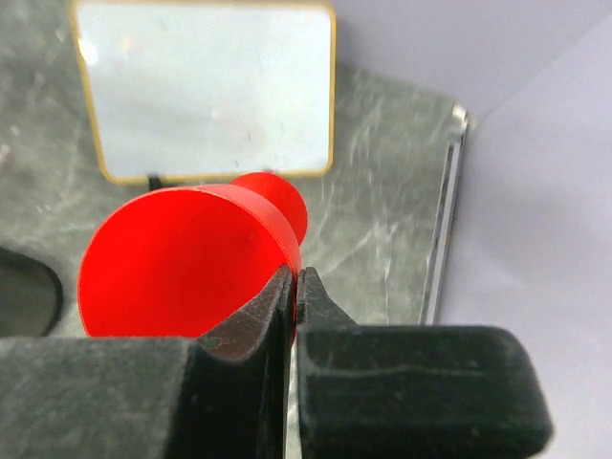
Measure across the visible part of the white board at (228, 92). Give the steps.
True size ~ 29.8 cm
Endpoints: (85, 91), (333, 93)
Size in the image = sqrt((333 - 85)**2 + (93 - 91)**2) = 248 px
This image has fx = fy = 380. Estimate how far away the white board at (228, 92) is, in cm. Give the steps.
Depth = focal length * true size / size in the image = 380 * 29.8 / 248 = 45.7 cm
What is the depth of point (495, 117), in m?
0.56
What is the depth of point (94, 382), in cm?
3.2
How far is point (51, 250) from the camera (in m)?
0.47
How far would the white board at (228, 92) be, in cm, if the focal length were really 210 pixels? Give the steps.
Depth = focal length * true size / size in the image = 210 * 29.8 / 248 = 25.2 cm
